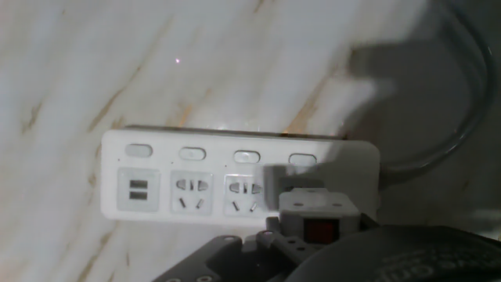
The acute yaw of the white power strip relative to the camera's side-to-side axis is 2 degrees.
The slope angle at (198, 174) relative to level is 1 degree.
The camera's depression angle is 83 degrees.
